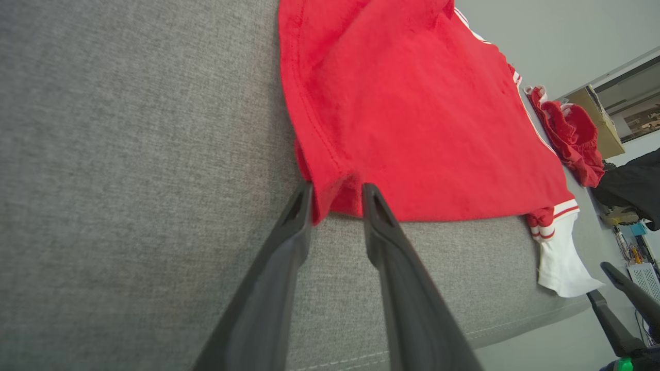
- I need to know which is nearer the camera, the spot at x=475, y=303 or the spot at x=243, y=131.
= spot at x=243, y=131
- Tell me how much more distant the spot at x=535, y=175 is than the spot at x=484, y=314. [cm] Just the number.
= 9.1
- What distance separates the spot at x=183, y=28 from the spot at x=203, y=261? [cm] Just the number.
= 10.5
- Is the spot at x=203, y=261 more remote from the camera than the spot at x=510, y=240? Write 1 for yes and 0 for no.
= 0
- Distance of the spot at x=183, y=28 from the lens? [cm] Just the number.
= 11.4
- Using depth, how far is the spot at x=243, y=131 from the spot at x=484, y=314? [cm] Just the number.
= 20.7
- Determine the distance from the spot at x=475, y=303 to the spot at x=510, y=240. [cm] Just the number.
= 7.8
